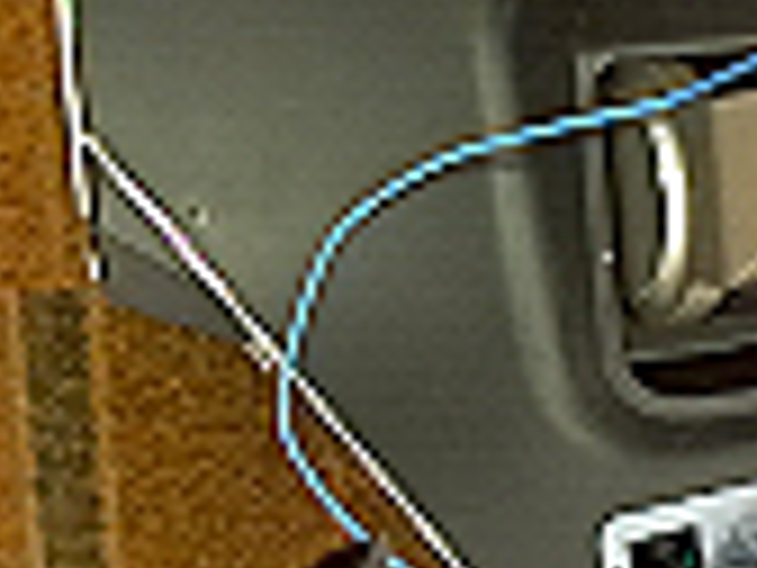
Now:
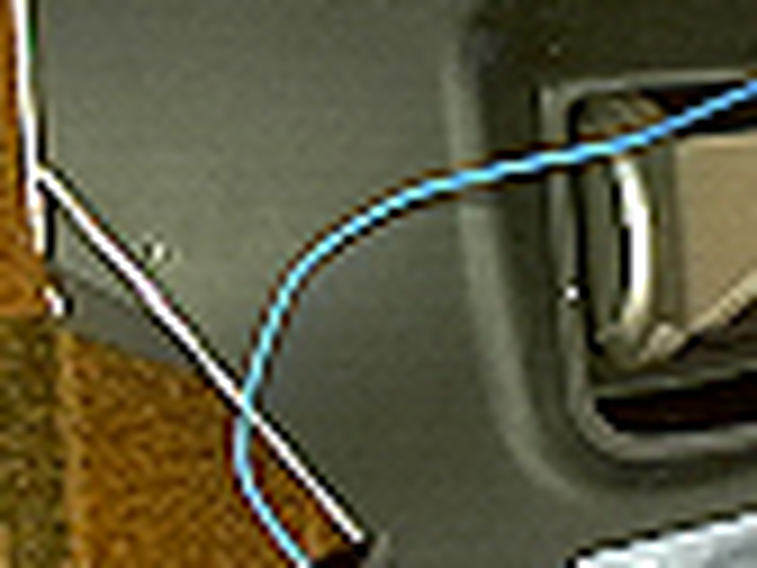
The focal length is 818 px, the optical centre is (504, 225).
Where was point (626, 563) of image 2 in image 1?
[657, 524]
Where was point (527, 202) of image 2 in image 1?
[560, 167]
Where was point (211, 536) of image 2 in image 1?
[238, 509]
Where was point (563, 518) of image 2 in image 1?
[597, 480]
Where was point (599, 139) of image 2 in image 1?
[632, 102]
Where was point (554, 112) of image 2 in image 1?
[588, 76]
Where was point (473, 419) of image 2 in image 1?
[508, 381]
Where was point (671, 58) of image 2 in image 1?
[699, 28]
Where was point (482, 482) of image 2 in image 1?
[517, 443]
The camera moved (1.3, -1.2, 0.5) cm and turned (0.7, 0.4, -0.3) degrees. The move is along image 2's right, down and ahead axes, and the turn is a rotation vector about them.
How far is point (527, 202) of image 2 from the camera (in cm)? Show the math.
Match in image 1: (560, 167)
Lens distortion: small
Corrected for the turn = (560, 167) rotated by (-0.7, -0.4, 0.3) degrees = (554, 177)
Disparity in x = 554 - 527 = 27 px
Pixels from centre = 554 - 504 = 50 px
Depth = (focal length * move right - pixels from centre * move ahead) / disparity = (818 * 1.3 - 50 * 0.5) / 27 = (1063.4 - 25) / 27 = 1038.4 / 27 = 38.5 cm
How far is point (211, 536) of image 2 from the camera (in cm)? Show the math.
Match in image 1: (238, 509)
Lens distortion: small
Corrected for the turn = (238, 509) rotated by (-0.7, -0.4, 0.3) degrees = (229, 519)
Disparity in x = 229 - 211 = 18 px
Pixels from centre = 229 - 504 = -275 px
Depth = (focal length * move right - pixels from centre * move ahead) / disparity = (818 * 1.3 - (-275) * 0.5) / 18 = (1063.4 - (-137.5)) / 18 = 1200.9 / 18 = 66.7 cm
